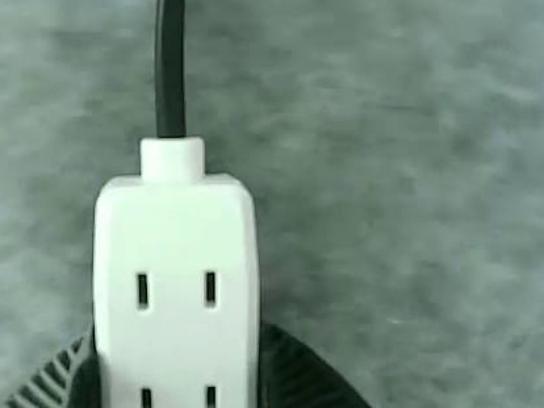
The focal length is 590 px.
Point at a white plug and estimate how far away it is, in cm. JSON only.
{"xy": [176, 275], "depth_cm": 10.4}
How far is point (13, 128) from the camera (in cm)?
11.5
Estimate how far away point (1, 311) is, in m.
0.123
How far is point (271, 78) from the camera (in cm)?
11.4
